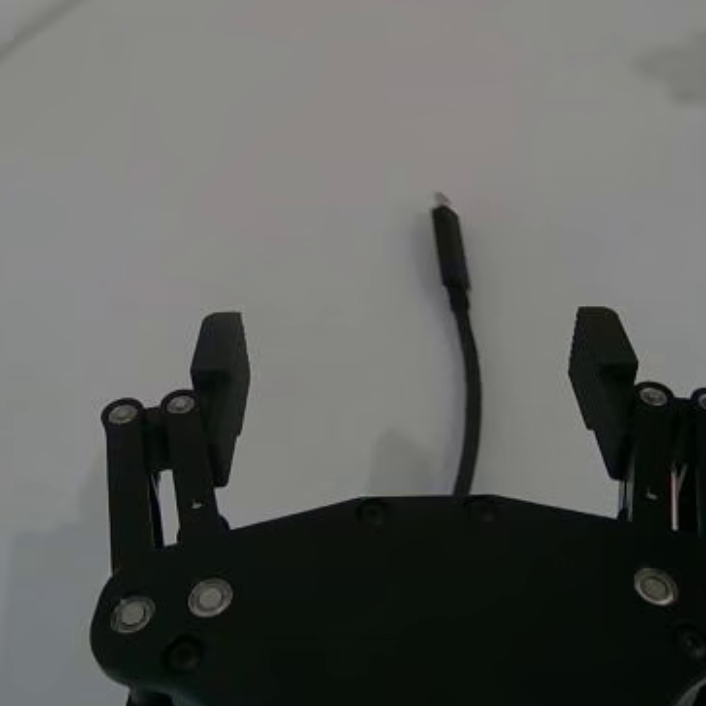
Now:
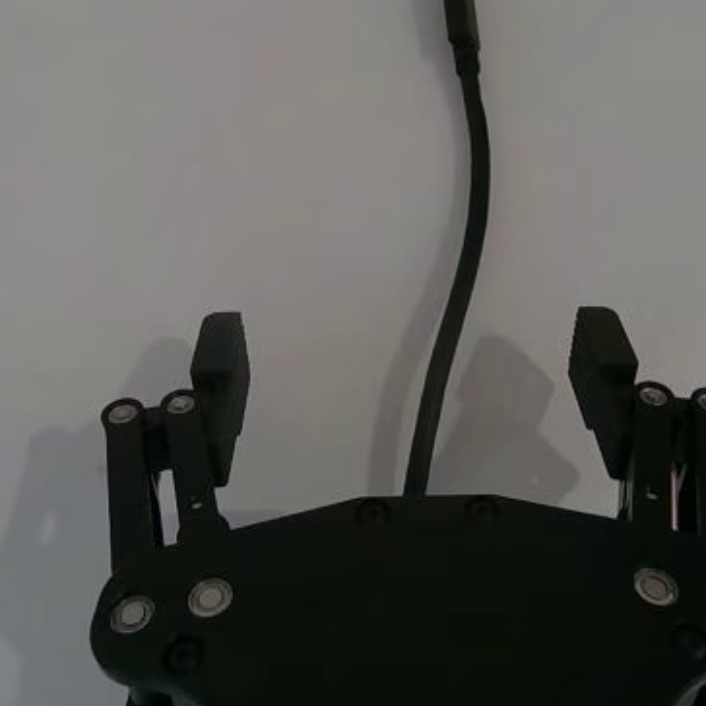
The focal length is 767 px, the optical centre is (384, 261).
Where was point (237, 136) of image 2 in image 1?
[269, 379]
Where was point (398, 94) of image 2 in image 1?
[403, 333]
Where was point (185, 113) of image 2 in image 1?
hidden
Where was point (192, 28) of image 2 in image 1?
[235, 289]
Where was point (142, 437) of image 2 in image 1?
on the gripper
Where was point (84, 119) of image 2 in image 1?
[147, 372]
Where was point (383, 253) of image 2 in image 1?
[392, 475]
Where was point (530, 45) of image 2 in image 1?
[514, 281]
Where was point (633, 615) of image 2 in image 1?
on the gripper
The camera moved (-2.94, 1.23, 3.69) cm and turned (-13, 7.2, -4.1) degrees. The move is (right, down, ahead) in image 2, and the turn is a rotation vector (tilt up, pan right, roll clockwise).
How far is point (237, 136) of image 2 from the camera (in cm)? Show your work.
In image 1: (269, 379)
Lens distortion: small
With the camera's turn undone = (269, 379) rotated by (13, -7.2, 4.1) degrees = (167, 192)
Shift in x = 167 - 237 = -70 px
Pixels from centre = 167 - 384 = -217 px
Depth = (focal length * move right - pixels from centre * move ahead) / shift = (767 * (-2.94) - (-217) * 3.69) / (-70) = (-2254.98 - (-800.73)) / (-70) = -1454.25 / (-70) = 20.8 cm
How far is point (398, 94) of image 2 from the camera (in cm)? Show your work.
In image 1: (403, 333)
Lens distortion: small
With the camera's turn undone = (403, 333) rotated by (13, -7.2, 4.1) degrees = (307, 156)
Shift in x = 307 - 398 = -91 px
Pixels from centre = 307 - 384 = -77 px
Depth = (focal length * move right - pixels from centre * move ahead) / shift = (767 * (-2.94) - (-77) * 3.69) / (-91) = (-2254.98 - (-284.13)) / (-91) = -1970.85 / (-91) = 21.7 cm
